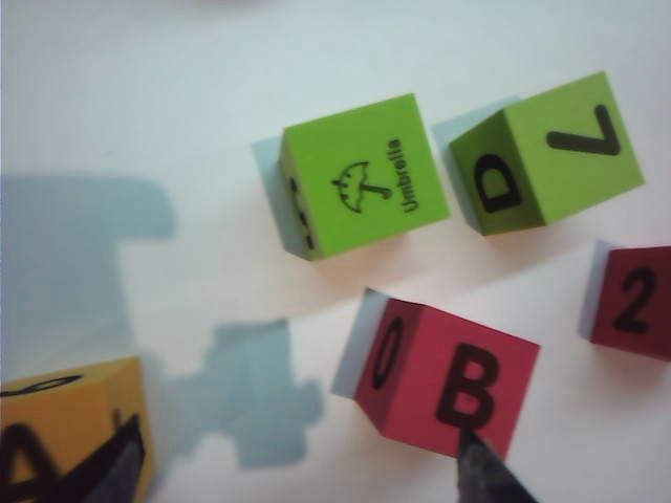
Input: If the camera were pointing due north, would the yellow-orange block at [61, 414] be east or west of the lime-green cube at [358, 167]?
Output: west
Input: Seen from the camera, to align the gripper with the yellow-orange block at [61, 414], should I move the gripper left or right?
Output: left
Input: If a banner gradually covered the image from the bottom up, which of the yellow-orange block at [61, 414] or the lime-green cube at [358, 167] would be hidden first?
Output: the yellow-orange block
